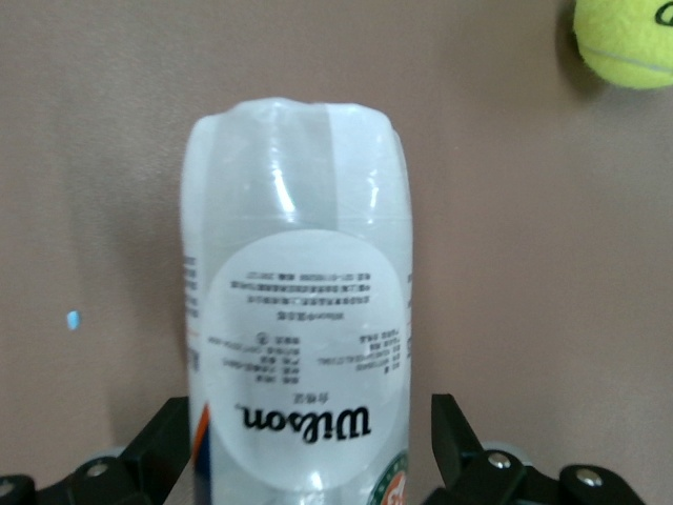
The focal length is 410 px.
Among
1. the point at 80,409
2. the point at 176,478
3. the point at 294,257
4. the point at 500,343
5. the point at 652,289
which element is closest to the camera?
the point at 294,257

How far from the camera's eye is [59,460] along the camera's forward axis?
0.16m

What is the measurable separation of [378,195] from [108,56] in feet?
0.40

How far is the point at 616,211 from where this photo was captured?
8.44 inches

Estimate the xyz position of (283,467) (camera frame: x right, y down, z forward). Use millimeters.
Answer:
(-15, 57, 108)

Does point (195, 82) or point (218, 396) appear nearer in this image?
point (218, 396)

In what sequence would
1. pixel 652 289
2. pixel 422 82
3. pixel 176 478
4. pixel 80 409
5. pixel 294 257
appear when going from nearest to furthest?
pixel 294 257 → pixel 176 478 → pixel 80 409 → pixel 422 82 → pixel 652 289

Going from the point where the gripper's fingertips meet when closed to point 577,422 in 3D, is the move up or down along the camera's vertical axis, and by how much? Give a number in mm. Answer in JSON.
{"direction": "down", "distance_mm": 32}

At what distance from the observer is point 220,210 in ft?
0.35

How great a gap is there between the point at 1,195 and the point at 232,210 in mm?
104

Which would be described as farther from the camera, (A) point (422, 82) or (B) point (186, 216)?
(A) point (422, 82)

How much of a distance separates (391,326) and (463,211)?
9.8 cm

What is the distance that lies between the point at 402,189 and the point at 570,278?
0.14 meters

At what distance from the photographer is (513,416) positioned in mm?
209

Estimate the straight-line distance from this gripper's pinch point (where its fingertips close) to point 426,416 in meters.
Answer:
0.07

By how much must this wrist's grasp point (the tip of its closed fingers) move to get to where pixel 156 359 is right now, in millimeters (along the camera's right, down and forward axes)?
(-63, -17, 0)

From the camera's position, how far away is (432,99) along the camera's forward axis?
0.18 metres

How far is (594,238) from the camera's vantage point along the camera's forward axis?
0.21 metres

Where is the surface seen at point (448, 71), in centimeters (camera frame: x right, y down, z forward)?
(5.0, -8.4, 18.5)

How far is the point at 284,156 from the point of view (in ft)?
0.34

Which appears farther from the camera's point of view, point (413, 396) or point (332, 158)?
point (413, 396)

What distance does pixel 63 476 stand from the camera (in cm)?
15.9

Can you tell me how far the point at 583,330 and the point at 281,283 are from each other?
0.19m

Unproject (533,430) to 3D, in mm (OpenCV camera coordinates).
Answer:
(103, 93, 213)

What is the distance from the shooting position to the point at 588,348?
0.22 metres

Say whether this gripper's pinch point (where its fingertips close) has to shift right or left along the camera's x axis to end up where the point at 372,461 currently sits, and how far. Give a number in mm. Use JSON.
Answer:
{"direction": "right", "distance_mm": 20}

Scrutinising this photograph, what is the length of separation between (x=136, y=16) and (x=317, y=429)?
0.526 feet
